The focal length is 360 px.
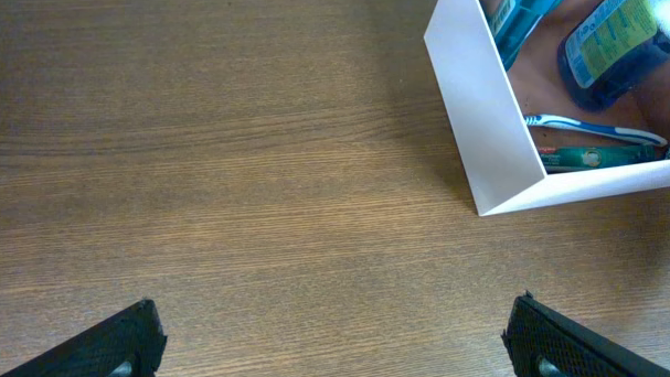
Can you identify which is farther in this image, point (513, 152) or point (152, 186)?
point (152, 186)

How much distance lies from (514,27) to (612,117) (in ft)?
0.530

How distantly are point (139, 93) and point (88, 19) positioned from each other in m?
0.104

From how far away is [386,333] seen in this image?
267mm

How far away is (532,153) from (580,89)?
0.167 m

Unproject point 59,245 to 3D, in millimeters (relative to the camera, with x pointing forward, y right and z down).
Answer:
(278, -215, 44)

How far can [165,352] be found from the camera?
0.842 ft

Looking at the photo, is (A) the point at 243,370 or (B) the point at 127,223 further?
(B) the point at 127,223

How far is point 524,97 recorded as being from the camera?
342mm

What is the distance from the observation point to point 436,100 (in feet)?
1.101

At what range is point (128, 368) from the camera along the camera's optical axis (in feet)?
0.267

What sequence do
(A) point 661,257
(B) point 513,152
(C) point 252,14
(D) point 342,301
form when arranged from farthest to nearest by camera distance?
(C) point 252,14 → (A) point 661,257 → (D) point 342,301 → (B) point 513,152

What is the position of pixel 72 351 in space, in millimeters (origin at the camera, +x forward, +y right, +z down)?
(66, -49, 30)

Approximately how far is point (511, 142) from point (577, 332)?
0.196 meters

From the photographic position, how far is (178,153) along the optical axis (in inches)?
12.08

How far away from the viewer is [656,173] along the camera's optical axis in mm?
246

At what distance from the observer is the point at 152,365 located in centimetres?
9.1

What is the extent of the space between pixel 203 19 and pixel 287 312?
0.291 m

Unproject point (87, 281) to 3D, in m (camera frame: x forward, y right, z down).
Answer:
(0.270, -0.188, 0.071)

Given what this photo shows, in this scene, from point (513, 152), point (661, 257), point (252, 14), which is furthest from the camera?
point (252, 14)

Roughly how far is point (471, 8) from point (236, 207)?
0.237 metres

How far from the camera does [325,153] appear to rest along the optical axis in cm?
31.3

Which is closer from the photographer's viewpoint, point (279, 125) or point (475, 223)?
point (475, 223)
